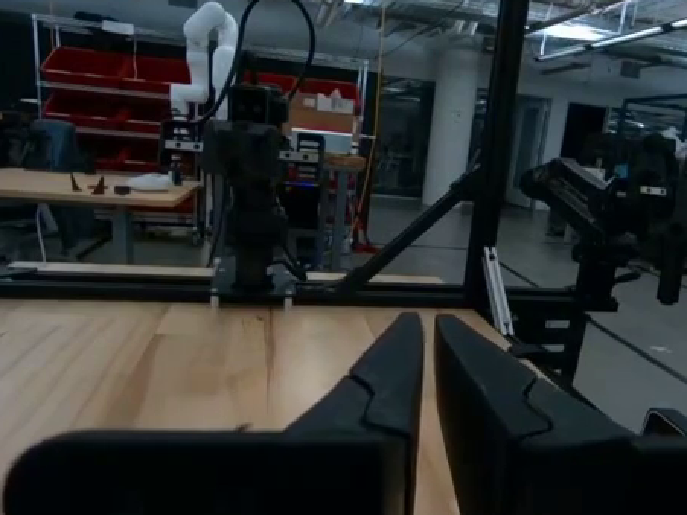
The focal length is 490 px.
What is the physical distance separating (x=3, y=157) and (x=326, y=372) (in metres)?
3.217

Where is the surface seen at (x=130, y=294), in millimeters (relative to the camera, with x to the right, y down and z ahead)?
(-304, 54, 738)

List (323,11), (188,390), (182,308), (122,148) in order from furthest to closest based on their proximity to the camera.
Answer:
(323,11) → (122,148) → (182,308) → (188,390)

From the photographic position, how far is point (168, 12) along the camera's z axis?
15.816 ft

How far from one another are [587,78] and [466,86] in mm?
1302

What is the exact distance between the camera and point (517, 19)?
693mm

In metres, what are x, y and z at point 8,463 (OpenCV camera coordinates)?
(-0.246, 0.152, 0.385)

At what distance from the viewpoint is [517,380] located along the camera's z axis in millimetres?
72

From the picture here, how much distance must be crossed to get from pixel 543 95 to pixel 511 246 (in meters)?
1.922

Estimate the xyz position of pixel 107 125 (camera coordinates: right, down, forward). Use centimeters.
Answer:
(-168.9, -94.9, 370.6)

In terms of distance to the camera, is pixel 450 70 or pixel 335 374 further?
pixel 450 70

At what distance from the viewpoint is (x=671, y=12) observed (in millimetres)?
4609

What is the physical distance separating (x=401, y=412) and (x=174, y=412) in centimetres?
44.8

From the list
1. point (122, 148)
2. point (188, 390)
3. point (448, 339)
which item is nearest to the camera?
point (448, 339)

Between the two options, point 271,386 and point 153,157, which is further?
point 153,157

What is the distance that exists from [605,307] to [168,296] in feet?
2.392

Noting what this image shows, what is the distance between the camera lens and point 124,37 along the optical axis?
13.987ft

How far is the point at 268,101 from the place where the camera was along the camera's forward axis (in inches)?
22.96

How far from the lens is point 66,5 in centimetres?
458.4

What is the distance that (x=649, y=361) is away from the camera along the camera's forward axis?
9.245ft

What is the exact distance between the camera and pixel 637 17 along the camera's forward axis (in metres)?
4.714

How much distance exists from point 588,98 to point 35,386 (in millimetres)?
5781

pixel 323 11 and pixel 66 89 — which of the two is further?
pixel 323 11
